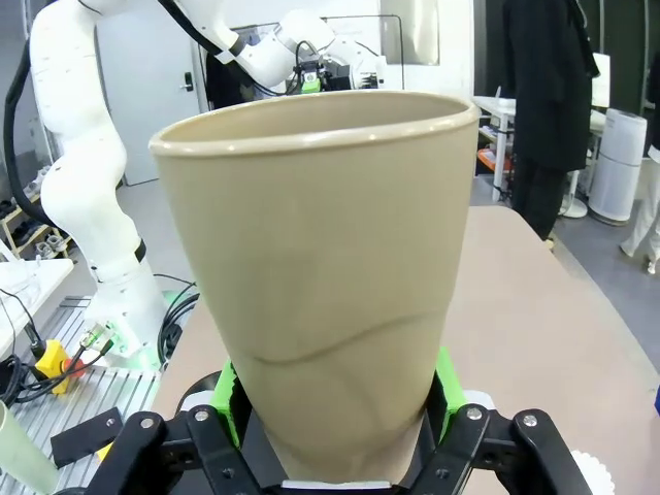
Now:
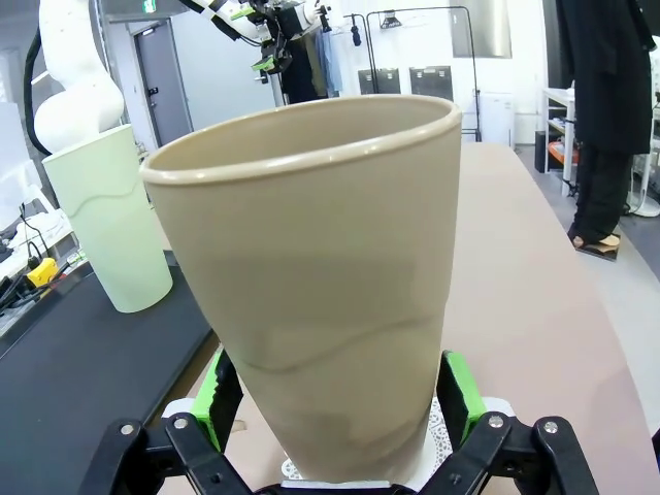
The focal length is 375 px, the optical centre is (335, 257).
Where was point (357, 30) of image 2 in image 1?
hidden
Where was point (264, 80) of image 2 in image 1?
[191, 88]
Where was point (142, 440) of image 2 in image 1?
on the gripper
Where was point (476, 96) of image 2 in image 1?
hidden
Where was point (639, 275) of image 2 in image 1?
[575, 276]
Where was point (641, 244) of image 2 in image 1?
[573, 246]
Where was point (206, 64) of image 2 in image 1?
[131, 70]
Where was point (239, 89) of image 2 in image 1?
[164, 96]
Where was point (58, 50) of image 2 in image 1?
[62, 95]
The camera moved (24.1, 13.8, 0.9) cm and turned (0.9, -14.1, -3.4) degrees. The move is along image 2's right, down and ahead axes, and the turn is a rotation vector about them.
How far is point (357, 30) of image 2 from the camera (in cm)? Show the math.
Same point in image 1: hidden, so can't triangulate
Depth ≈ 315.6 cm
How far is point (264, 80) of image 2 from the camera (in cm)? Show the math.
Same point in image 1: (191, 88)
Lens distortion: too large to triangulate
Depth ≈ 349.9 cm
